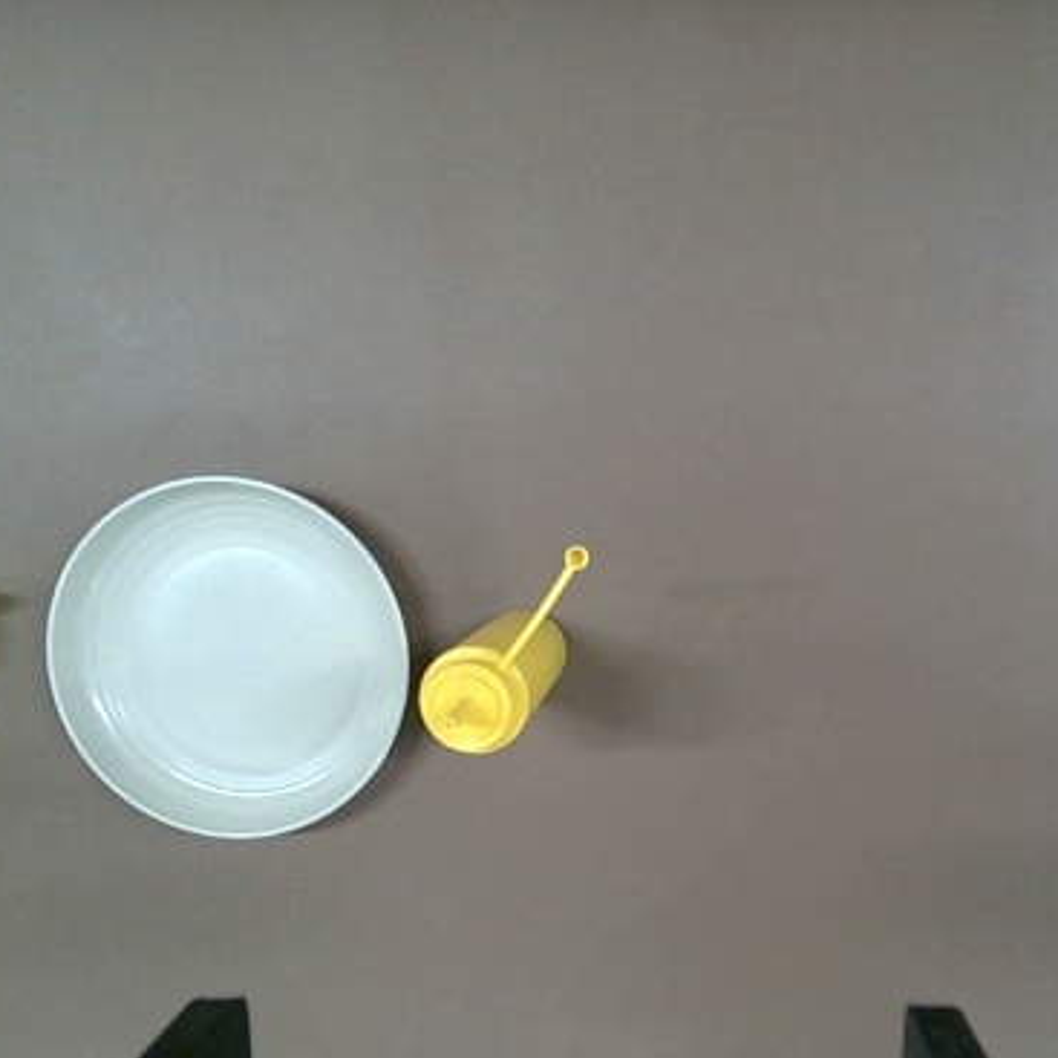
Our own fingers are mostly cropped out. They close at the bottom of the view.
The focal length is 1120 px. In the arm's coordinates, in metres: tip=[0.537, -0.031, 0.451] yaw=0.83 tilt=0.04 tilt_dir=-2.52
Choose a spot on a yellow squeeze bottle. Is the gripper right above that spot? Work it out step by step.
Yellow squeeze bottle: at (485, 690)
Spot straight below the gripper: (668, 645)
Offset right in the picture ≈ -0.072 m
Offset up in the picture ≈ 0.000 m
Picture right, in the arm's axes = (cos(yaw), sin(yaw)) = (cos(0.83), sin(0.83)) = (0.675, 0.738)
Picture up, in the arm's axes = (-sin(yaw), cos(yaw)) = (-0.738, 0.675)
Move = offset right · picture right + offset up · picture up = -0.072 · (0.675, 0.738) + 0.000 · (-0.738, 0.675) = (-0.049, -0.053) m
New position = tip + move = (0.537, -0.031) + (-0.049, -0.053) = (0.488, -0.084) m
Distance to move = √((-0.049)² + (-0.053)²) = 0.072 m
Lined up (within 0.02 m)? 0.072 ≥ 0.02, so no
